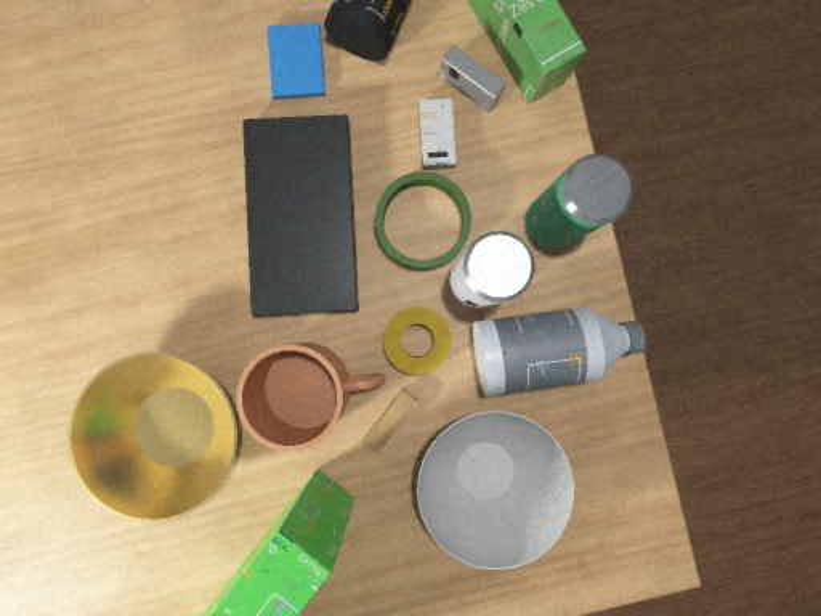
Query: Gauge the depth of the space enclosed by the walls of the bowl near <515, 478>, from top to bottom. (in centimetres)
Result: ~6.0 centimetres
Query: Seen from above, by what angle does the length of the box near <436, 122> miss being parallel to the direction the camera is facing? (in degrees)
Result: ~8 deg
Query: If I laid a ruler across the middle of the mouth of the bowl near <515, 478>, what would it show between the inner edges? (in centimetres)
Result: ~13.2 centimetres
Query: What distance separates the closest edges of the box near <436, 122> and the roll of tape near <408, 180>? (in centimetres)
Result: ~0.8 centimetres
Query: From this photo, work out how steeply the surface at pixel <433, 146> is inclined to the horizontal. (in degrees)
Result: ~0 deg
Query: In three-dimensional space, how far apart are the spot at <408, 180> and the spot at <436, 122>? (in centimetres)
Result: ~6.4 centimetres
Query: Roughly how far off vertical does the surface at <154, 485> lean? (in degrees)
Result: ~40 deg
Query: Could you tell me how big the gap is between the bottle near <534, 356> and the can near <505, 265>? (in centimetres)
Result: ~1.3 centimetres
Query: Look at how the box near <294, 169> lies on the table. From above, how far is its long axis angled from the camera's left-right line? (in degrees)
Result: ~87 deg
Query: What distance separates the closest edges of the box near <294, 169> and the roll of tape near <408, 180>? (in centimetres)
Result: ~2.1 centimetres
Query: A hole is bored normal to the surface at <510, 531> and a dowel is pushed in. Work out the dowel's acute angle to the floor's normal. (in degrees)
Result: ~55 deg
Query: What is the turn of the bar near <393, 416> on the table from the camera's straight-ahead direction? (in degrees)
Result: ~34 deg
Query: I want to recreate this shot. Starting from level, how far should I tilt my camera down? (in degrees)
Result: ~89 deg
